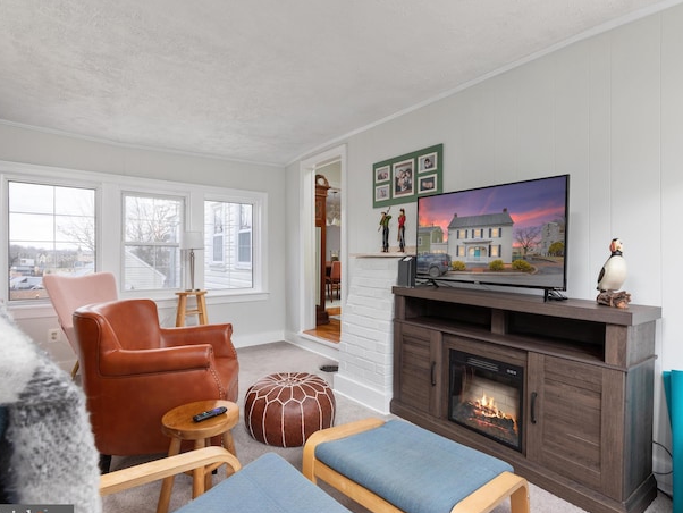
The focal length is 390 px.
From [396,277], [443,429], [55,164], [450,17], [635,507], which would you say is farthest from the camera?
[55,164]

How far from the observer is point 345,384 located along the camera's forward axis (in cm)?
332

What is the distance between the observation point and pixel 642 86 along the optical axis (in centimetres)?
204

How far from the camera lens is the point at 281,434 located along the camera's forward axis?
2352 mm

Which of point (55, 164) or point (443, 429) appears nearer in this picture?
point (443, 429)

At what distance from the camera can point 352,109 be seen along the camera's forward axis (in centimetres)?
349

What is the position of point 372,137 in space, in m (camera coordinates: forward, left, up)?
(3.82, -0.31, 1.16)

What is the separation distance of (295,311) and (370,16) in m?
3.76

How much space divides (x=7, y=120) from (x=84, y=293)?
180 cm

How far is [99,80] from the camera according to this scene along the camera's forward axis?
2.88 m

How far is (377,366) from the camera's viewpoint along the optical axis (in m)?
3.04

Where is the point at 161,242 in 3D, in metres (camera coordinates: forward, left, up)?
(4.67, 2.13, 0.17)

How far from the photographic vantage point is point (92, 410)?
2.00 metres

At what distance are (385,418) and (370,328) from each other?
69 cm

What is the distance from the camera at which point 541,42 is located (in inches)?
93.0

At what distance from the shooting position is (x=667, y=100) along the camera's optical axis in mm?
1960

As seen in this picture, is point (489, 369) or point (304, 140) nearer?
point (489, 369)

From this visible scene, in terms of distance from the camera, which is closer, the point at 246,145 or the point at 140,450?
the point at 140,450

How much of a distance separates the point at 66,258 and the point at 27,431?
178 inches

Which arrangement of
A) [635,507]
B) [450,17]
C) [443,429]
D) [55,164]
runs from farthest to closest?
[55,164]
[443,429]
[450,17]
[635,507]

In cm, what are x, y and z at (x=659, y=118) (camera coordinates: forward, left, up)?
(199, -164, 71)

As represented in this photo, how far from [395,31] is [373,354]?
2.24 m

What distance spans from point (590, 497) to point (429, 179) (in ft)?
7.60
